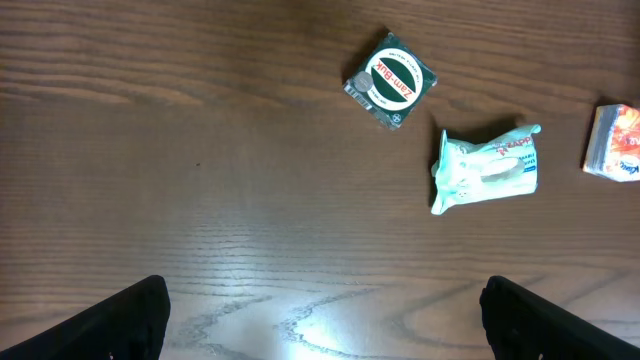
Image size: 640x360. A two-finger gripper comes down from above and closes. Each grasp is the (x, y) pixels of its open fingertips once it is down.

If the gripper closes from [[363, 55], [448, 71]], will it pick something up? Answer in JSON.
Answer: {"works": false, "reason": "slips"}

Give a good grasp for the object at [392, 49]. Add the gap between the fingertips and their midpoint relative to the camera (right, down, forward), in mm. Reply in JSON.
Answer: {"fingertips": [[354, 55], [416, 115]], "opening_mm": 84, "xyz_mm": [62, -92, 314]}

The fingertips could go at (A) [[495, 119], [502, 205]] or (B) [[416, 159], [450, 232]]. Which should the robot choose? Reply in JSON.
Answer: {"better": "A", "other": "slips"}

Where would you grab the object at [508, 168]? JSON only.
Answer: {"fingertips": [[477, 127], [481, 208]]}

